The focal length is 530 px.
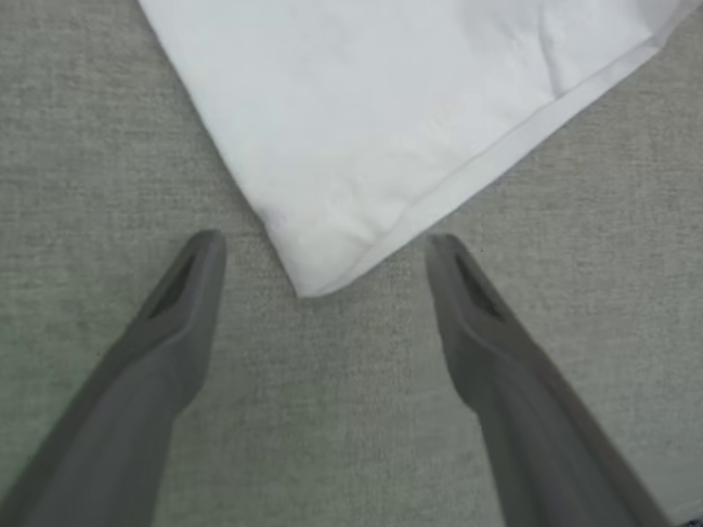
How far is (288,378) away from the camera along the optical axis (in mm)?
120

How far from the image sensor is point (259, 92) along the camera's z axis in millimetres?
110

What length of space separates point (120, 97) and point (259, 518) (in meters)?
0.095

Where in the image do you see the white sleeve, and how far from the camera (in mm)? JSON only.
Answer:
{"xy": [386, 54], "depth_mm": 119}

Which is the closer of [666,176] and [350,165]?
[350,165]

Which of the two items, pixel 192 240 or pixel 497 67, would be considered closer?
pixel 192 240

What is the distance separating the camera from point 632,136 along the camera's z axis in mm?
152

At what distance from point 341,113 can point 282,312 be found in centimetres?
4.6

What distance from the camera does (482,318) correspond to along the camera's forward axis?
8.4 cm

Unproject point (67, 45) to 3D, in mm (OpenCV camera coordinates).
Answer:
(-56, -43, 99)

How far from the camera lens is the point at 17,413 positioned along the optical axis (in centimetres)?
10.0

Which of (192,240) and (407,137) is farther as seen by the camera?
(407,137)

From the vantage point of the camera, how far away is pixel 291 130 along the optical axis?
0.113 meters

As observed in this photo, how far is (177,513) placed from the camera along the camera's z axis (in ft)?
0.371

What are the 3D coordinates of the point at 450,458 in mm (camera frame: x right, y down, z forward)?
(25, 49, 138)

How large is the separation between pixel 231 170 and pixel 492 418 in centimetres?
7.0

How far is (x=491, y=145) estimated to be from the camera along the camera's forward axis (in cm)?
13.2

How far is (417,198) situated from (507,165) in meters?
0.028
